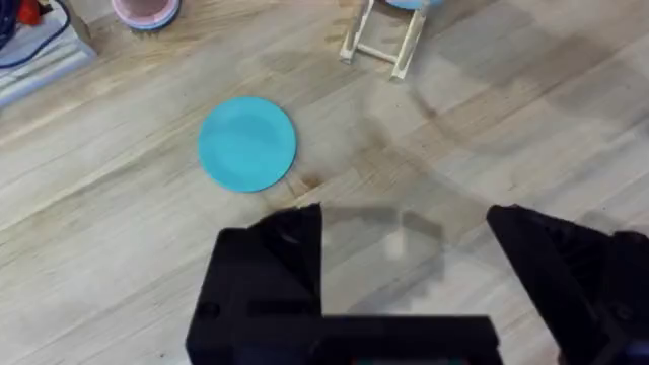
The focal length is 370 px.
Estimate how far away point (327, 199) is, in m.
0.43
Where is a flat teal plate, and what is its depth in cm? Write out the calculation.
Position in the image: (247, 144)
Endpoints: (198, 144), (297, 144)
Apparent size = 297 - 198 = 99 px
True size ≈ 11.7 cm
Depth = focal length * true size / apparent size = 370 * 11.7 / 99 = 43.7 cm
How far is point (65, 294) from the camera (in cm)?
41.0
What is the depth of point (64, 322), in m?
0.41
